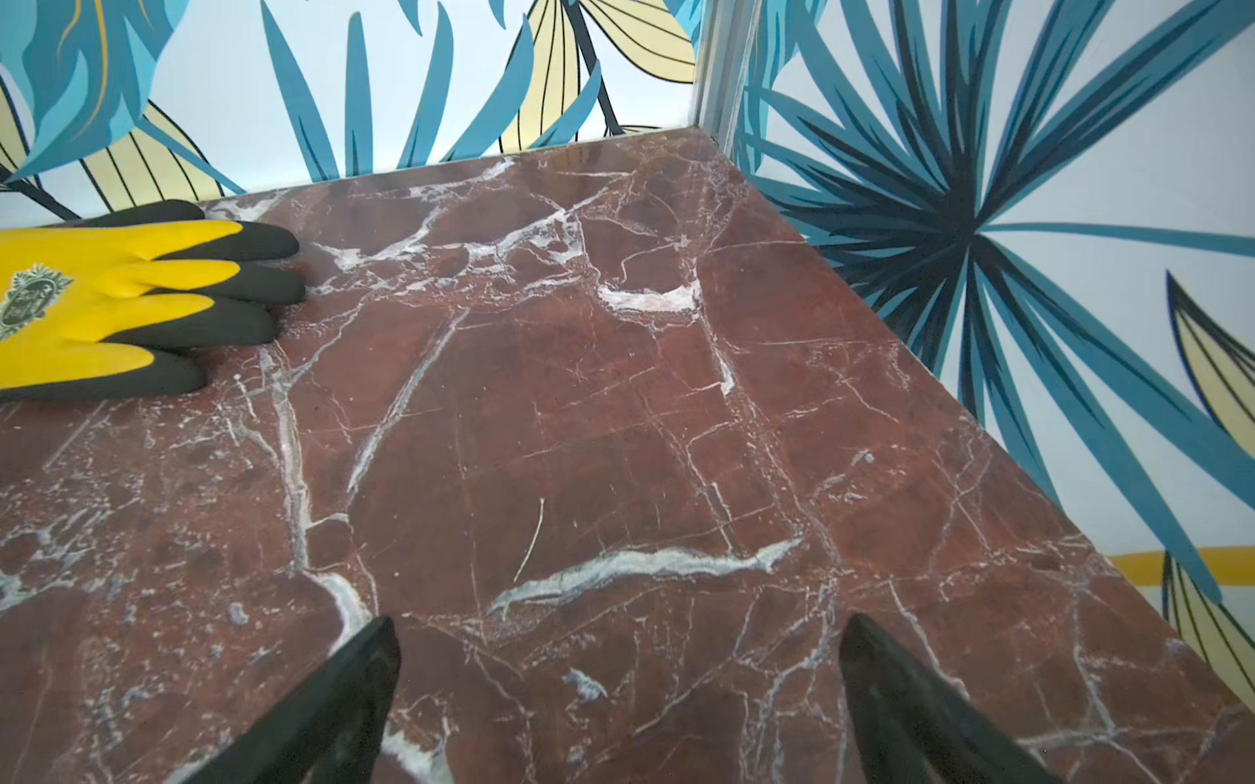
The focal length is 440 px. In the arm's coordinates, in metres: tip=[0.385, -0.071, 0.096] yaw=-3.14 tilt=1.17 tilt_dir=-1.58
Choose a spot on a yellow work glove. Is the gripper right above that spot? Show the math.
Yellow work glove: pixel (128, 284)
Where the gripper would land: (613, 696)
Offset right in the image ≈ -0.262 m
Offset up in the image ≈ 0.163 m
Image right, in the arm's axes = (cos(yaw), sin(yaw)) = (cos(-3.14), sin(-3.14)) = (-1.000, -0.002)
Image up, in the arm's axes = (-sin(yaw), cos(yaw)) = (0.002, -1.000)
Move = offset right × image right + offset up × image up = -0.262 × (-1.000, -0.002) + 0.163 × (0.002, -1.000) = (0.262, -0.162) m
New position = tip + move = (0.385, -0.071) + (0.262, -0.162) = (0.647, -0.233) m
Length of the move = √(0.262² + (-0.162)²) = 0.308 m
Lined up (within 0.02 m)? 0.308 ≥ 0.02, so no
